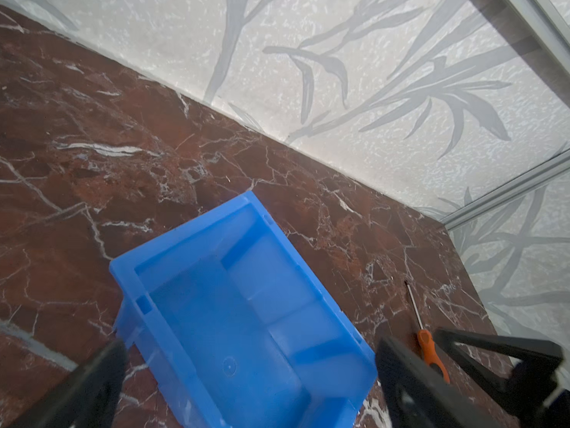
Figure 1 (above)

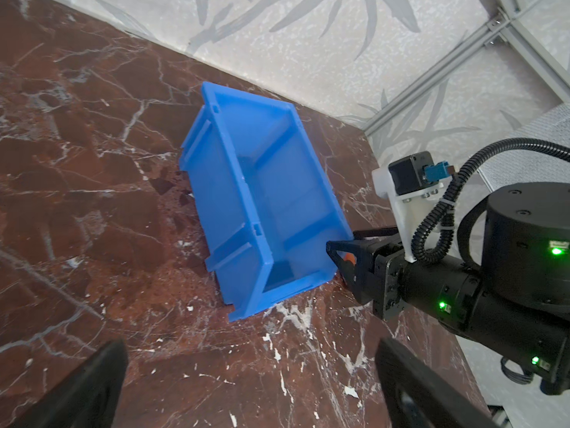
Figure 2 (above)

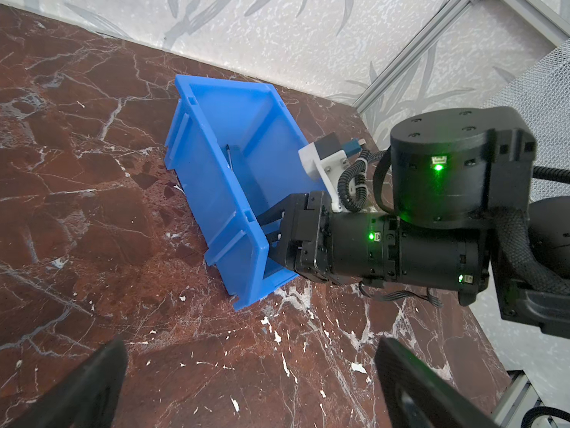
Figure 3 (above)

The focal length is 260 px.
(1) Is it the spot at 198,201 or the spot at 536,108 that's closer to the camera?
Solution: spot at 198,201
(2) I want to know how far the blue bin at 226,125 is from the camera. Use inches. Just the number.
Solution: 14.7
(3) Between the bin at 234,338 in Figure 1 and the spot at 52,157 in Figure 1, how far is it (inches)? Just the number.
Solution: 11.5
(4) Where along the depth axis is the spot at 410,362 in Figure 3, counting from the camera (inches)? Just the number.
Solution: 3.3
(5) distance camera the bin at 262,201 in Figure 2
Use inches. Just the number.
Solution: 16.6
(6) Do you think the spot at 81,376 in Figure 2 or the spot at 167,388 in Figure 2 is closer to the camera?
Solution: spot at 81,376 in Figure 2
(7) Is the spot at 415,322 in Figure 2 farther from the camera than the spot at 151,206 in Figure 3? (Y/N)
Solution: Y.
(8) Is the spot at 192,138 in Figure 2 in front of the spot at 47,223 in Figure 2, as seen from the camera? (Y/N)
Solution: N.
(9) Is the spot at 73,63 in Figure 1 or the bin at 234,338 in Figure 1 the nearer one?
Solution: bin at 234,338 in Figure 1
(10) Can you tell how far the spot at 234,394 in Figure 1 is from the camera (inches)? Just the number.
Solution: 10.6
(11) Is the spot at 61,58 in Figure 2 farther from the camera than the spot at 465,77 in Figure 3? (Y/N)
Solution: N.
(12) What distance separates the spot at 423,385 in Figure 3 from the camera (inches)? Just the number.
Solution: 3.0
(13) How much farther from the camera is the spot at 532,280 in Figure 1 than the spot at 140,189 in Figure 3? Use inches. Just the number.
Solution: 16.6
